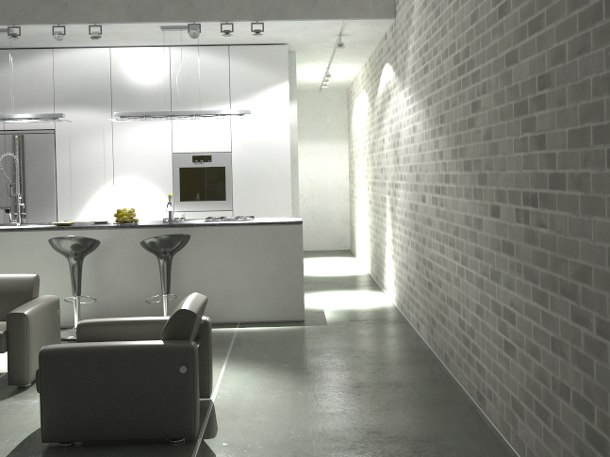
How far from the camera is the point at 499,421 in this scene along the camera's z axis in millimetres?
4621

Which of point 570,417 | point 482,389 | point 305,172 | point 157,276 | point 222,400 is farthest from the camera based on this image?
point 305,172

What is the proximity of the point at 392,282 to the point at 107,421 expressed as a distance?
5.22 meters

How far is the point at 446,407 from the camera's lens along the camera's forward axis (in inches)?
201

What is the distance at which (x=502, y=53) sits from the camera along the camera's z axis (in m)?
4.28

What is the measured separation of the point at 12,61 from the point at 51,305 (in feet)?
15.1

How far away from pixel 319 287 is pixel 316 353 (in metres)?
3.87

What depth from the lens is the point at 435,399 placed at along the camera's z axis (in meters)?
5.30

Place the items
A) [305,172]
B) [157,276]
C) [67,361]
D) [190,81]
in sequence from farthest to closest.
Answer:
1. [305,172]
2. [190,81]
3. [157,276]
4. [67,361]

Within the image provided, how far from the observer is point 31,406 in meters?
5.37

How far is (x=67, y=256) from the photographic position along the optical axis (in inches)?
299

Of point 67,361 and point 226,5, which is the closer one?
point 67,361

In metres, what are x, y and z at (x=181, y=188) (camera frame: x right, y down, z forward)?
(-1.47, -0.47, 9.94)

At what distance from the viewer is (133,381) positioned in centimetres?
449

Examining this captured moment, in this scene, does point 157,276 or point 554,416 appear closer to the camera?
point 554,416

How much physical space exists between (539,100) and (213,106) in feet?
21.8

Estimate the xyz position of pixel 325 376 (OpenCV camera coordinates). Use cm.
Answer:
(15, 104, 596)

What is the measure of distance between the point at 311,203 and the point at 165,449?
37.4 feet

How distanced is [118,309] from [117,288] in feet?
0.66

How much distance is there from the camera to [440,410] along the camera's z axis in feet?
16.6

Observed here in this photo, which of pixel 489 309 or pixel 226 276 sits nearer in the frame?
pixel 489 309

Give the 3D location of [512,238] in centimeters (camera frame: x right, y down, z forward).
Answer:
(105, 5, 422)

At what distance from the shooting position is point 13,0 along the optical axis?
8.31m
